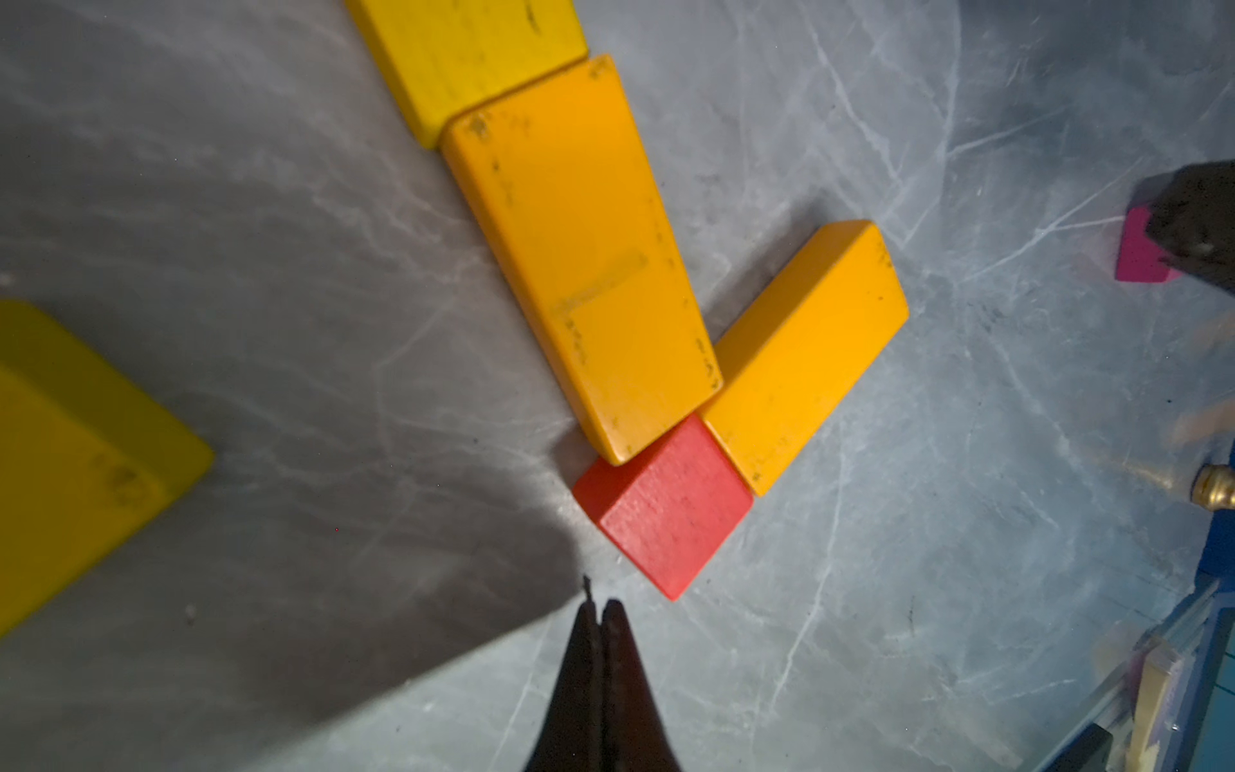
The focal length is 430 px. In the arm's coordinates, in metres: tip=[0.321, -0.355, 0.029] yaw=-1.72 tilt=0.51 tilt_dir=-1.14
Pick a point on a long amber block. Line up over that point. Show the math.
Long amber block: at (582, 254)
Spot straight below the gripper: (583, 590)
Gap right in the image ~ -0.006 m
Gap up in the image ~ 0.074 m
Image right, in the arm's axes = (cos(yaw), sin(yaw)) = (cos(-1.72), sin(-1.72)) = (-0.149, -0.989)
Image up, in the arm's axes = (-sin(yaw), cos(yaw)) = (0.989, -0.149)
Move = gap right * image right + gap up * image up = -0.006 * (-0.149, -0.989) + 0.074 * (0.989, -0.149) = (0.074, -0.005) m
Target = tip + move = (0.321, -0.355) + (0.074, -0.005) = (0.395, -0.360) m
Length of the move = sqrt(0.074**2 + (-0.005)**2) = 0.074 m
Already lined up (within 0.02 m)? 0.074 >= 0.02, so no
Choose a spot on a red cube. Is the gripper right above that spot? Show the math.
Red cube: at (667, 507)
Spot straight below the gripper: (583, 590)
Gap right in the image ~ 0.014 m
Gap up in the image ~ 0.024 m
Image right, in the arm's axes = (cos(yaw), sin(yaw)) = (cos(-1.72), sin(-1.72)) = (-0.149, -0.989)
Image up, in the arm's axes = (-sin(yaw), cos(yaw)) = (0.989, -0.149)
Move = gap right * image right + gap up * image up = 0.014 * (-0.149, -0.989) + 0.024 * (0.989, -0.149) = (0.022, -0.017) m
Target = tip + move = (0.321, -0.355) + (0.022, -0.017) = (0.343, -0.372) m
Length of the move = sqrt(0.022**2 + (-0.017)**2) = 0.028 m
Lined up (within 0.02 m)? 0.028 >= 0.02, so no
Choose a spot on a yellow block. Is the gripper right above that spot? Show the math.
Yellow block: at (469, 53)
Spot straight below the gripper: (583, 590)
Gap right in the image ~ -0.023 m
Gap up in the image ~ 0.100 m
Image right, in the arm's axes = (cos(yaw), sin(yaw)) = (cos(-1.72), sin(-1.72)) = (-0.149, -0.989)
Image up, in the arm's axes = (-sin(yaw), cos(yaw)) = (0.989, -0.149)
Move = gap right * image right + gap up * image up = -0.023 * (-0.149, -0.989) + 0.100 * (0.989, -0.149) = (0.102, 0.008) m
Target = tip + move = (0.321, -0.355) + (0.102, 0.008) = (0.423, -0.347) m
Length of the move = sqrt(0.102**2 + 0.008**2) = 0.102 m
Lined up (within 0.02 m)? 0.102 >= 0.02, so no
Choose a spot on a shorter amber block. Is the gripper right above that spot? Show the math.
Shorter amber block: at (810, 347)
Spot straight below the gripper: (583, 590)
Gap right in the image ~ 0.051 m
Gap up in the image ~ 0.055 m
Image right, in the arm's axes = (cos(yaw), sin(yaw)) = (cos(-1.72), sin(-1.72)) = (-0.149, -0.989)
Image up, in the arm's axes = (-sin(yaw), cos(yaw)) = (0.989, -0.149)
Move = gap right * image right + gap up * image up = 0.051 * (-0.149, -0.989) + 0.055 * (0.989, -0.149) = (0.047, -0.059) m
Target = tip + move = (0.321, -0.355) + (0.047, -0.059) = (0.368, -0.414) m
Length of the move = sqrt(0.047**2 + (-0.059)**2) = 0.075 m
Lined up (within 0.02 m)? 0.075 >= 0.02, so no
